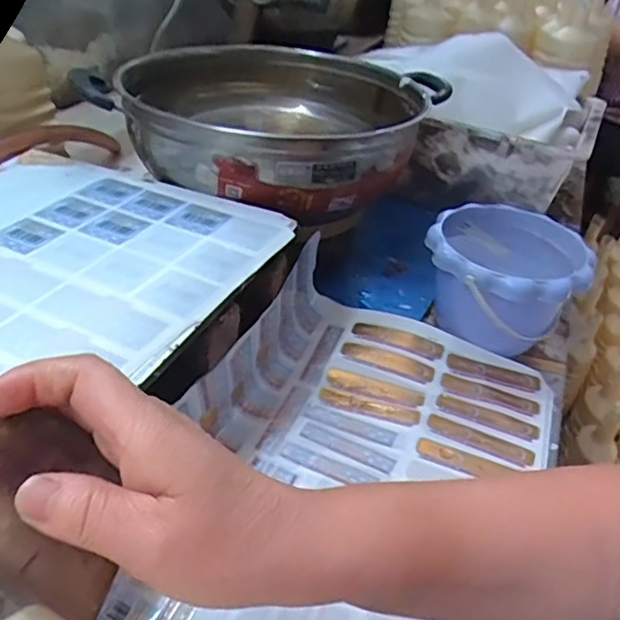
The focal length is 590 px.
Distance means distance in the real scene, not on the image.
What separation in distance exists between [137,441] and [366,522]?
0.100 meters

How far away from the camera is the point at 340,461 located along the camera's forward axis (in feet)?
1.604

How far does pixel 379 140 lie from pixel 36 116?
39.6 cm

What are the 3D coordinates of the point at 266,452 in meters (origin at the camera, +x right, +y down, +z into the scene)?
(-0.036, 0.119, 0.491)

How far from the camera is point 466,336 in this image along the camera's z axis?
615mm

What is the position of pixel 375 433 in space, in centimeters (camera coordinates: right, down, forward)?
(5.7, 10.8, 51.7)

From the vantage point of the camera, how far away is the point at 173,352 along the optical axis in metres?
0.390

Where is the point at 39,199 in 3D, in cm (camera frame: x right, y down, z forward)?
(-24.8, -10.1, 54.1)

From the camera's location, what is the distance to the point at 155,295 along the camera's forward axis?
431mm

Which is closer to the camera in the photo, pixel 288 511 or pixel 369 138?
pixel 288 511

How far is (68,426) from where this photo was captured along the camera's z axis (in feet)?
0.766

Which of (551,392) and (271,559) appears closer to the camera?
(271,559)

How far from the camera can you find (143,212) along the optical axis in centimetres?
53.0

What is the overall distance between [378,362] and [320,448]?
12.1 centimetres

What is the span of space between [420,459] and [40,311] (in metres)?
0.319

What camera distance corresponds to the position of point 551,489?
303 millimetres

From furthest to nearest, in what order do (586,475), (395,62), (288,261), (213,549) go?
(395,62) > (288,261) > (586,475) > (213,549)

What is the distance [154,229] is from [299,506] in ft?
1.099

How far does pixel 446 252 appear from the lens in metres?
0.558

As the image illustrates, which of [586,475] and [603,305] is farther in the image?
[603,305]

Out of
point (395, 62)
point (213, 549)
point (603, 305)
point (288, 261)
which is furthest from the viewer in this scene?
point (603, 305)

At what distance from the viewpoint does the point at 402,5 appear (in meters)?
1.317

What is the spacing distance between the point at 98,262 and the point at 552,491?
0.357 metres
